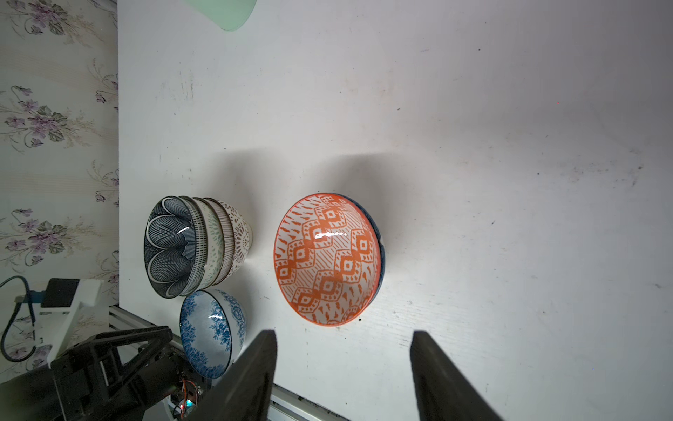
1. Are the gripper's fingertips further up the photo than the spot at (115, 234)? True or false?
False.
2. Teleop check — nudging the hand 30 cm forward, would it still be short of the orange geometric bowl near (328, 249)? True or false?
false
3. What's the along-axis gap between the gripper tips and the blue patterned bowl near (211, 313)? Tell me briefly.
Looks like 20.8 cm.
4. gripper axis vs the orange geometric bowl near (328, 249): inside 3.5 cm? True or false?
false
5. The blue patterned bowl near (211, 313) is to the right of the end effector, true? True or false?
false
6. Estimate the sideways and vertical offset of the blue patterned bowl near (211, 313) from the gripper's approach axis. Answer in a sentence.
Aligning the claw with the blue patterned bowl near (211, 313) in the gripper's frame takes 20.8 cm left and 22.5 cm down.
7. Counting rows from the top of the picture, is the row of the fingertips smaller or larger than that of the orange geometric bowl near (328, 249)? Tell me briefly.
The row number is larger for the fingertips.
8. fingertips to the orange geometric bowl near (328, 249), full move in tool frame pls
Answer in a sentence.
Move 1.3 cm left, 7.3 cm down and 16.3 cm forward.
